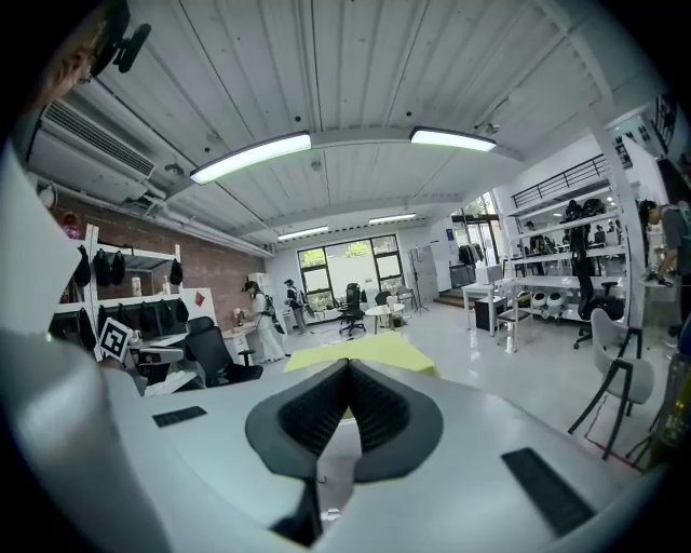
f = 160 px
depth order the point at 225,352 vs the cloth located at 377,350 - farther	the point at 225,352
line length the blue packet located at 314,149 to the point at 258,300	blue packet not visible
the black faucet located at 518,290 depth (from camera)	not in the image
